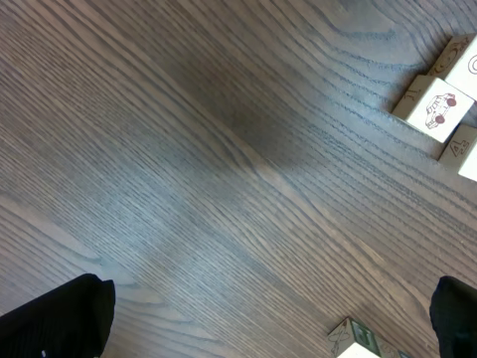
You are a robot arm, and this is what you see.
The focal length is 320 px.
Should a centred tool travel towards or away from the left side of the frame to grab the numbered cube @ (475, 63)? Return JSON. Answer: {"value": "away from"}
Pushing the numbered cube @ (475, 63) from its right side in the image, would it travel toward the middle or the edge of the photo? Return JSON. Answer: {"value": "the middle"}
